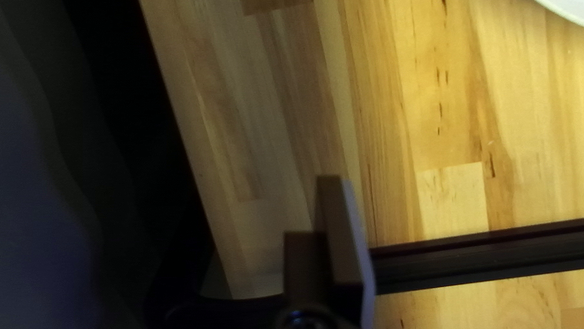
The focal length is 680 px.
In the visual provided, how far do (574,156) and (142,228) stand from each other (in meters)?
0.303

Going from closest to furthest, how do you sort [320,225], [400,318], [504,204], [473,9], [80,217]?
[320,225]
[473,9]
[504,204]
[400,318]
[80,217]

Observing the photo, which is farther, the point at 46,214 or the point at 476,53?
the point at 46,214

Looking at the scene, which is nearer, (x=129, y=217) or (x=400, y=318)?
(x=400, y=318)

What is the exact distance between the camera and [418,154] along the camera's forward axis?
361 millimetres

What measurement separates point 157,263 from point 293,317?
1.313 ft

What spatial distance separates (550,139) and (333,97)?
0.112 metres

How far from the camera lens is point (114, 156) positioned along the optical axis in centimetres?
48.8

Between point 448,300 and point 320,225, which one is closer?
point 320,225

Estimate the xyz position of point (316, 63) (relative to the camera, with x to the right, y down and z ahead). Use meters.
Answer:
(0.012, -0.050, 0.344)

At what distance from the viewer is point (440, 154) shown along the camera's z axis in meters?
0.360

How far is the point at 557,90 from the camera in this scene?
342 mm

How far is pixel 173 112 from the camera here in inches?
14.36

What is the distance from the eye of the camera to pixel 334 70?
13.57 inches

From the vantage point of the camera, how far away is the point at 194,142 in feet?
1.200

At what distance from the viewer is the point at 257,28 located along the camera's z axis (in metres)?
0.338

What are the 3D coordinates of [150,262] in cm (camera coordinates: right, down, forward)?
(-10.5, 7.3, 49.5)

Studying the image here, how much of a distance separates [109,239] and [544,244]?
0.934ft

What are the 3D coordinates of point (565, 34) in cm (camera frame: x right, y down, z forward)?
(12.9, -6.1, 33.1)

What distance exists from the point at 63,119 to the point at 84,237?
7.9 cm

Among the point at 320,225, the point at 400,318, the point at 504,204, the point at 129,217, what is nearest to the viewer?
the point at 320,225

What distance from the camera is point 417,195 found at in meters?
0.371

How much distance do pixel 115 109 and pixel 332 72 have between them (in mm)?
202
